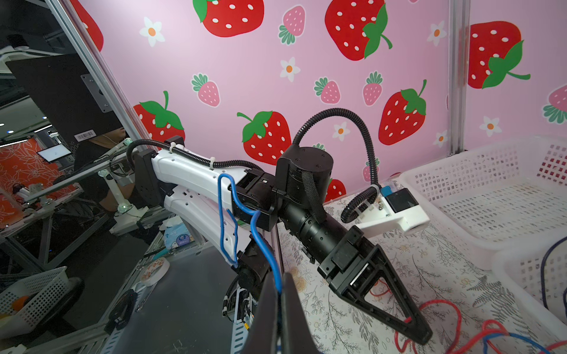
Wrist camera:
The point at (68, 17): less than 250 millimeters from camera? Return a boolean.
false
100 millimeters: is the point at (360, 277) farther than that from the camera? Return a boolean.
true
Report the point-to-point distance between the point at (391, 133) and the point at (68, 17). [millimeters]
My estimate is 980 millimeters.
